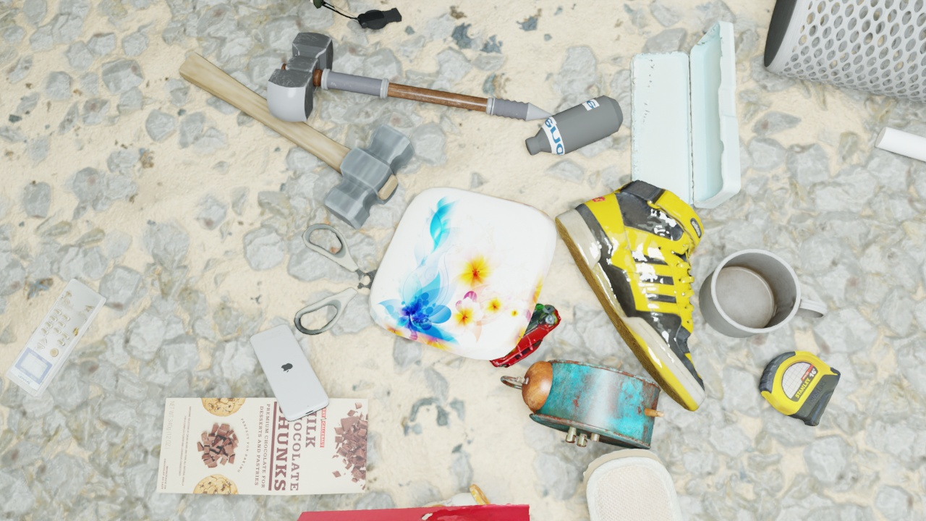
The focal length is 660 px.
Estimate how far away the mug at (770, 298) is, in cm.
67.8
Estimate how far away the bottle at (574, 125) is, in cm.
75.6
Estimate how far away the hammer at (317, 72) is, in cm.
77.6
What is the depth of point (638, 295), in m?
0.638
